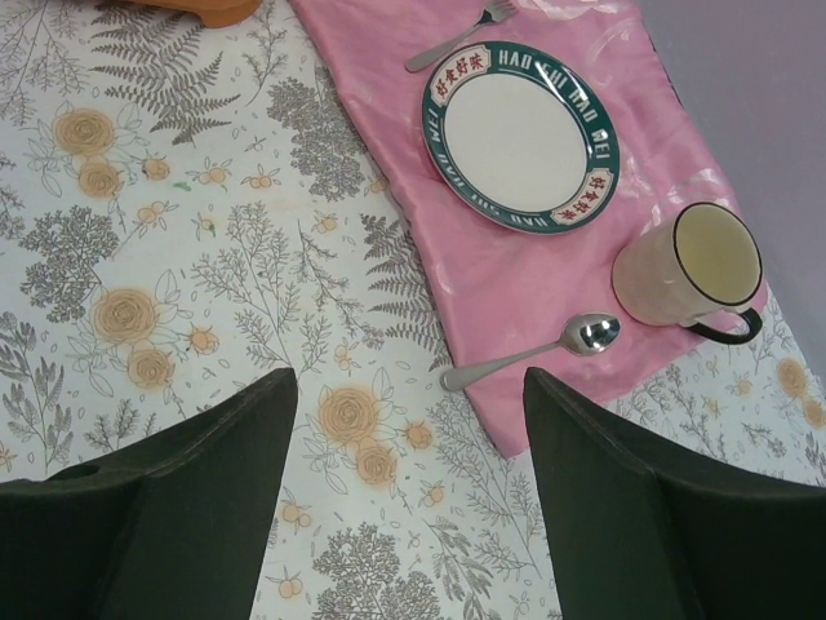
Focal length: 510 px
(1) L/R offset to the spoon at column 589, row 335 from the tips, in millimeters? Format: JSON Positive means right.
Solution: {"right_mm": 151}
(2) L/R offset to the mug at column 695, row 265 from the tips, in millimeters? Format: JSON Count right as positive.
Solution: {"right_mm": 222}
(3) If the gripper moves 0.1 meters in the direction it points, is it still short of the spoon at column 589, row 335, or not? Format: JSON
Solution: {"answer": true}
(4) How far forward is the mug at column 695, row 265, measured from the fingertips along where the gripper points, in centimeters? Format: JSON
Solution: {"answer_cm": 20.5}
